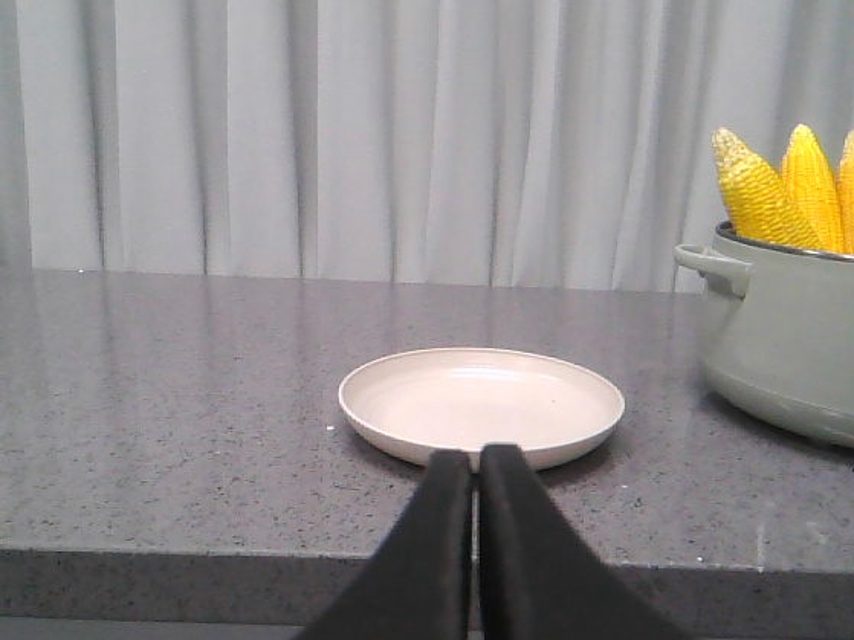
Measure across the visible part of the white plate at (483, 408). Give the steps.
True size ≈ 18.8 cm
Endpoints: (342, 408), (624, 408)
Size in pixels = 624 - 342 = 282 px
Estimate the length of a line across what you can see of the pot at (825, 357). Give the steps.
True size ≈ 12.3 cm
Endpoints: (825, 441), (826, 253)
Size in pixels = √((826 - 825)² + (441 - 253)²) = 188 px
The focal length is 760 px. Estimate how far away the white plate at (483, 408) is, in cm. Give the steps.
Distance = focal length × true size / size in pixels = 760 × 18.8 / 282 = 50.7 cm
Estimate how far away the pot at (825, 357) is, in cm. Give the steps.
Distance = focal length × true size / size in pixels = 760 × 12.3 / 188 = 49.7 cm
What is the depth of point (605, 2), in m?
0.917
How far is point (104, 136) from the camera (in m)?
0.961
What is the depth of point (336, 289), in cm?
92.9
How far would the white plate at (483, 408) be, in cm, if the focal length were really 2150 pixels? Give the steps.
Distance = focal length × true size / size in pixels = 2150 × 18.8 / 282 = 143.3 cm
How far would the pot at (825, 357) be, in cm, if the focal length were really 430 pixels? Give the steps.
Distance = focal length × true size / size in pixels = 430 × 12.3 / 188 = 28.1 cm
